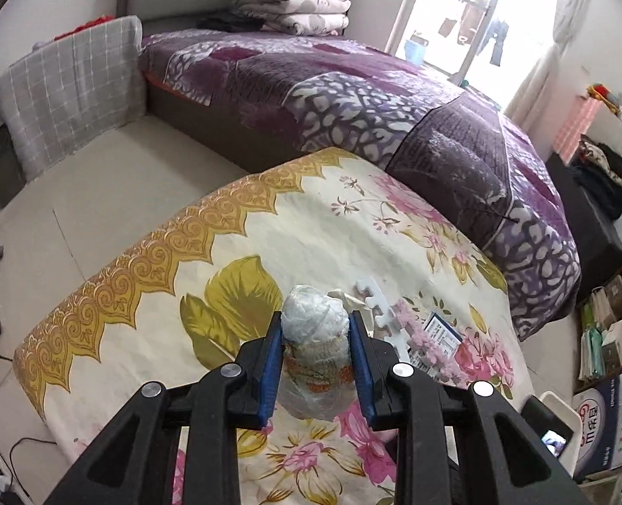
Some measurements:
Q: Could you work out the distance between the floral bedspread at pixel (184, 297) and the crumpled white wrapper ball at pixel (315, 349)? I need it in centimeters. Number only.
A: 22.8
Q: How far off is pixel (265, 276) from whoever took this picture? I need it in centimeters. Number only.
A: 31.4
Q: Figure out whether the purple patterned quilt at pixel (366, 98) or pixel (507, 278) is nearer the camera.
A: pixel (507, 278)
